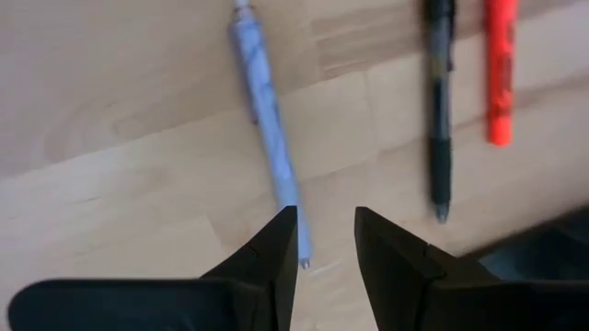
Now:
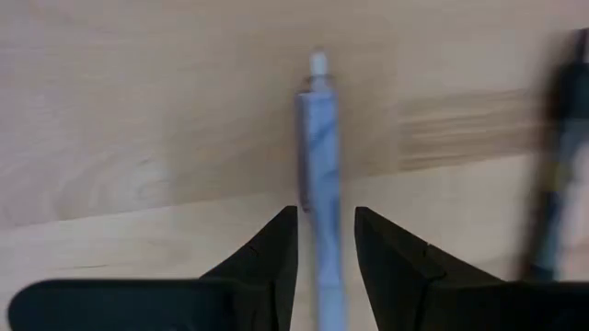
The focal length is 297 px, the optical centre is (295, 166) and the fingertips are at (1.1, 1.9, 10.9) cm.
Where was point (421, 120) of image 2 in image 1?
[331, 35]
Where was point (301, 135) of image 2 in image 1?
[239, 61]
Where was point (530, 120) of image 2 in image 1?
[412, 25]
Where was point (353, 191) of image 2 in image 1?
[290, 102]
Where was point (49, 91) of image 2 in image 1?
[24, 49]
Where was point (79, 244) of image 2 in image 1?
[72, 182]
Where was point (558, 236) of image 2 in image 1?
[448, 113]
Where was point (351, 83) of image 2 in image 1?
[269, 9]
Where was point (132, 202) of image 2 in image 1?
[110, 139]
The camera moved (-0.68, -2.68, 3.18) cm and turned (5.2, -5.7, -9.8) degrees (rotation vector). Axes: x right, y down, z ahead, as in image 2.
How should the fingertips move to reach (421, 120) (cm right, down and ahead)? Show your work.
In image 1: (331, 35)
Lens distortion: small
Corrected for the turn = (331, 35) rotated by (-5.2, 5.7, 9.8) degrees = (379, 74)
Shift in y = 74 − 120 = -46 px
Pixels from centre = 74 − 166 = -92 px
Depth = (focal length × move down − pixels from centre × move ahead) ÷ shift = (297 × (-2.68) − (-92) × 3.18) ÷ (-46) = (-795.96 − (-292.56)) ÷ (-46) = -503.4 ÷ (-46) = 10.9 cm
Right of the camera = (x − centre x) × depth ÷ focal length = (421 − 295) × 10.9 ÷ 297 = 4.6 cm
Down from the camera = (y − centre y) × depth ÷ focal length = (120 − 166) × 10.9 ÷ 297 = -1.7 cm
Offset = (right, down, depth) − fingertips = (4.6, -1.7, 10.9) − (1.1, 1.9, 10.9) = (3.5, -3.6, 0.0) cm
Would the fingertips close on that exact spot? no
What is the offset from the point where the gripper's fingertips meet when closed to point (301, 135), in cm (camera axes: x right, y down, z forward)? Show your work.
In image 1: (239, 61)
Lens distortion: small
Corrected for the turn = (239, 61) rotated by (-5.2, 5.7, 9.8) degrees = (286, 86)
Shift in y = 86 − 135 = -49 px
Pixels from centre = 86 − 166 = -80 px
Depth = (focal length × move down − pixels from centre × move ahead) ÷ shift = (297 × (-2.68) − (-80) × 3.18) ÷ (-49) = (-795.96 − (-254.4)) ÷ (-49) = -541.56 ÷ (-49) = 11.1 cm
Right of the camera = (x − centre x) × depth ÷ focal length = (301 − 295) × 11.1 ÷ 297 = 0.2 cm
Down from the camera = (y − centre y) × depth ÷ focal length = (135 − 166) × 11.1 ÷ 297 = -1.2 cm
Offset = (right, down, depth) − fingertips = (0.2, -1.2, 11.1) − (1.1, 1.9, 10.9) = (-0.9, -3.1, 0.2) cm
Would the fingertips close on that exact spot? no
